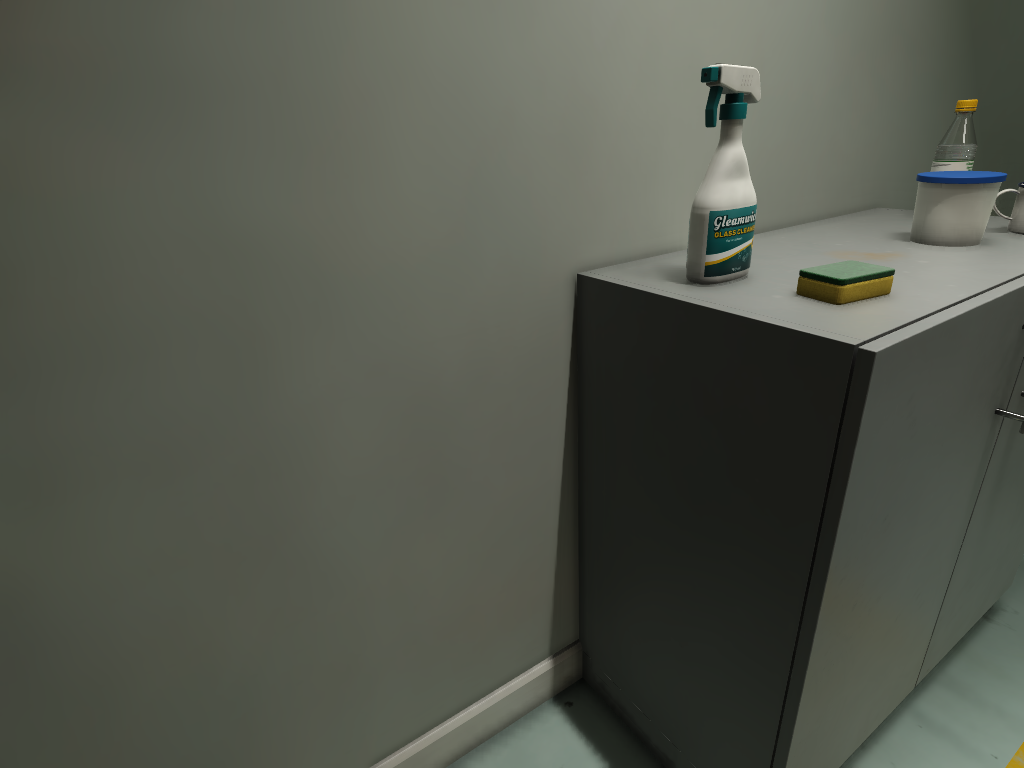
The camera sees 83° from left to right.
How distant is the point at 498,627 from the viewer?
1.066 m

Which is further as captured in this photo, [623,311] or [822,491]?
[623,311]

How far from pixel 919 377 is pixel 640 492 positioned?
16.21 inches

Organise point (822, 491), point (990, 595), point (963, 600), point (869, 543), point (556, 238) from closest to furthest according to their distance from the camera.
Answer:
1. point (822, 491)
2. point (869, 543)
3. point (556, 238)
4. point (963, 600)
5. point (990, 595)

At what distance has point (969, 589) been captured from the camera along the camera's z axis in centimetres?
109.3

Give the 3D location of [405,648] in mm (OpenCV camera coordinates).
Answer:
(-176, 436, 953)

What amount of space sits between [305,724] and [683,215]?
40.31 inches

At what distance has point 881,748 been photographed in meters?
1.078

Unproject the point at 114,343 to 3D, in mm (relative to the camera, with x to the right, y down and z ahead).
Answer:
(-408, -42, 594)

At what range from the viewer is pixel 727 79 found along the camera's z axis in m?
0.705

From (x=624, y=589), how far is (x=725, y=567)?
26.7 cm

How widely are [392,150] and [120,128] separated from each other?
271 millimetres

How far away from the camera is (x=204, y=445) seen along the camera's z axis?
675 mm

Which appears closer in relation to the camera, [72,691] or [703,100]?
[72,691]

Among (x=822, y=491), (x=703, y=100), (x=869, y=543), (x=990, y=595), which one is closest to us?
(x=822, y=491)

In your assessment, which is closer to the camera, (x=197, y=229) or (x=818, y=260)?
(x=197, y=229)

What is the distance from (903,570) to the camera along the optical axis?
2.703ft

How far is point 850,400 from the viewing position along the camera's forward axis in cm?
59.0

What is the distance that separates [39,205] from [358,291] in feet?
1.021

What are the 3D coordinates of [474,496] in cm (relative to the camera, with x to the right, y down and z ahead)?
(-6.0, 18.2, 93.2)

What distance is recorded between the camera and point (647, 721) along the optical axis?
107.6cm

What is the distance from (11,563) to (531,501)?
68.9 centimetres

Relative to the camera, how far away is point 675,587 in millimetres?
903
